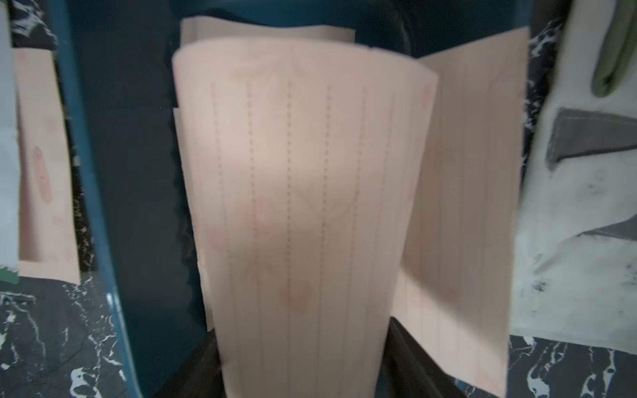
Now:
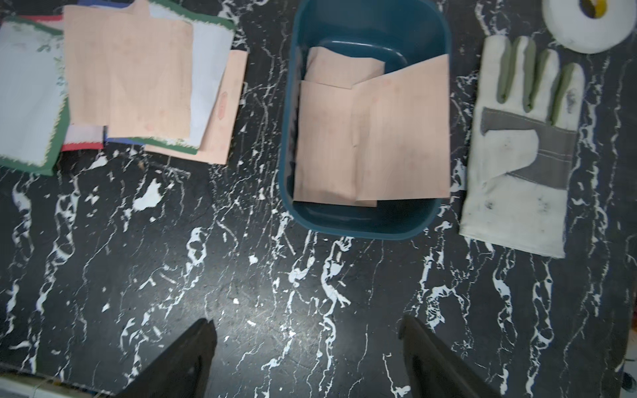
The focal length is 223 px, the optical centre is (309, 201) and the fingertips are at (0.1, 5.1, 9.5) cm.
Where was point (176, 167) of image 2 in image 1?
[8, 291]
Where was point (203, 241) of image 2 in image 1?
[92, 385]
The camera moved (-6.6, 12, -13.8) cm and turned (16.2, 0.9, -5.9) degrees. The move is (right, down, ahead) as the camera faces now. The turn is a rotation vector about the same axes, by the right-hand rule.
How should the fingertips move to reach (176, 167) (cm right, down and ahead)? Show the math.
In image 1: (8, 291)
Lens distortion: small
With the camera's turn undone = (8, 291) rotated by (-16.2, -0.9, 5.9) degrees = (-63, 339)
Parallax in x = -63 − 176 = -239 px
Pixels from centre = -63 − 309 = -372 px
Depth = (focal length × move right − pixels from centre × move ahead) ÷ parallax = (223 × (-6.6) − (-372) × (-13.8)) ÷ (-239) = (-1471.8 − 5133.6) ÷ (-239) = -6605.4 ÷ (-239) = 27.6 cm
Right of the camera ≈ -16.4 cm
Down from the camera ≈ -3.9 cm
Offset = (right, down, depth) − fingertips = (-16.4, -3.9, 27.6) − (0.1, 5.1, 9.5) = (-16.5, -9.0, 18.1) cm
Between the fingers? no
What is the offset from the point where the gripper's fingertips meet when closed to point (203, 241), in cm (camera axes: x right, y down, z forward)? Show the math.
In image 1: (92, 385)
Lens distortion: small
With the camera's turn undone = (92, 385) rotated by (-16.2, -0.9, 5.9) degrees = (-21, 496)
Parallax in y = 496 − 241 = 255 px
Pixels from centre = 496 − 201 = 295 px
Depth = (focal length × move down − pixels from centre × move ahead) ÷ parallax = (223 × 12 − 295 × (-13.8)) ÷ 255 = (2676 − (-4071)) ÷ 255 = 6747 ÷ 255 = 26.5 cm
Right of the camera ≈ -12.6 cm
Down from the camera ≈ 4.4 cm
Offset = (right, down, depth) − fingertips = (-12.6, 4.4, 26.5) − (0.1, 5.1, 9.5) = (-12.7, -0.7, 17.0) cm
Between the fingers? no
